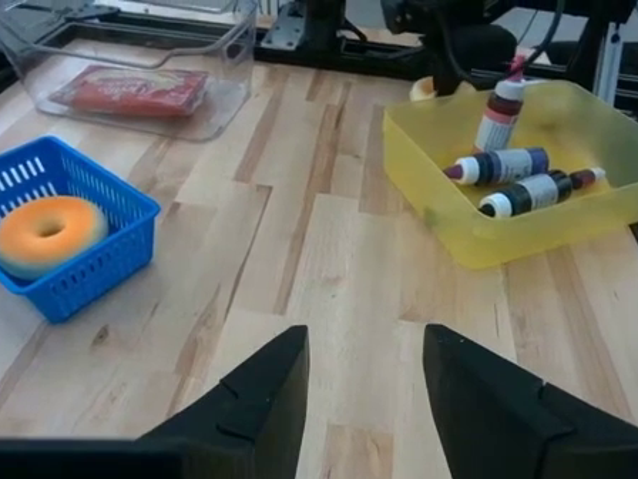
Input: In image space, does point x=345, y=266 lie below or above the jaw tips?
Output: In the image, point x=345, y=266 is above the jaw tips.
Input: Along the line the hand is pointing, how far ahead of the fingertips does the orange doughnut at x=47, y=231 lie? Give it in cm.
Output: Roughly 24.8 cm.
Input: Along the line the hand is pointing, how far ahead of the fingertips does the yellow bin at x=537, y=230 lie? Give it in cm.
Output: Roughly 28.6 cm.
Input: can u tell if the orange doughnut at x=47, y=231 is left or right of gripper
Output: Left, I think.
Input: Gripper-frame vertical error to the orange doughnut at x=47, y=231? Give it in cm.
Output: It's 4.6 cm down in the gripper's frame.
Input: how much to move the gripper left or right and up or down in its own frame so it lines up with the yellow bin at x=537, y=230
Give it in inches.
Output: It's 6.7 in to the right and 2.2 in down.
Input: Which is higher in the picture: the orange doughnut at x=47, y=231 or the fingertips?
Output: The orange doughnut at x=47, y=231 is higher in the picture.
